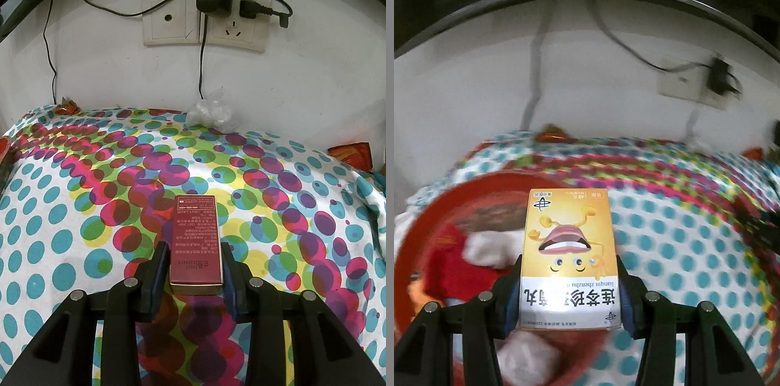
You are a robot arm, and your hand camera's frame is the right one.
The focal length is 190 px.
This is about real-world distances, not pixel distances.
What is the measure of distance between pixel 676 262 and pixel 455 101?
1.763 feet

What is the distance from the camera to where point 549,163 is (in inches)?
13.88

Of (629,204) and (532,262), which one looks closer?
(532,262)

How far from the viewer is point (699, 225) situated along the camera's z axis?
0.870ft

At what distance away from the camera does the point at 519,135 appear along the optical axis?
39.0cm

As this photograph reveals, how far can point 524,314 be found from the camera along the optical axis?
2.92 inches

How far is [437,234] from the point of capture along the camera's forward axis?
243 mm

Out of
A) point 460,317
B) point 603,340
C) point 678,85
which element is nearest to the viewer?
point 460,317

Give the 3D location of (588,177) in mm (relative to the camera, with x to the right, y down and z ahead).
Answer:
(3, -27, 332)

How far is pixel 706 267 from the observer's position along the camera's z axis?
0.711 ft

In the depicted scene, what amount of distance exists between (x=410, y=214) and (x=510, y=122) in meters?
0.476

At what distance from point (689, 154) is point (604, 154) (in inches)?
7.90

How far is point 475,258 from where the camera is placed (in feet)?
0.529

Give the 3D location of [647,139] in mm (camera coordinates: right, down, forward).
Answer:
(141, -124, 418)

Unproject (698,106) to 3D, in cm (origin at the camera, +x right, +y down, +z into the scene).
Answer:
(25.1, -19.4, 34.5)

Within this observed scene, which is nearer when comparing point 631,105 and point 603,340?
point 603,340

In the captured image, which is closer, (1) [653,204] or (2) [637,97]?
(1) [653,204]

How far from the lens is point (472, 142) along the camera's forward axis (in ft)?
1.393

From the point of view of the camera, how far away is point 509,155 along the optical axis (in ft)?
1.124

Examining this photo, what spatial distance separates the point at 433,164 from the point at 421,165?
66 millimetres

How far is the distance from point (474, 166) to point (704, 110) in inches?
19.82

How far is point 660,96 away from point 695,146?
0.445 ft

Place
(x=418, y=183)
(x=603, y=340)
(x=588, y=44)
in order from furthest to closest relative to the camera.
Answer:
(x=418, y=183) > (x=588, y=44) > (x=603, y=340)
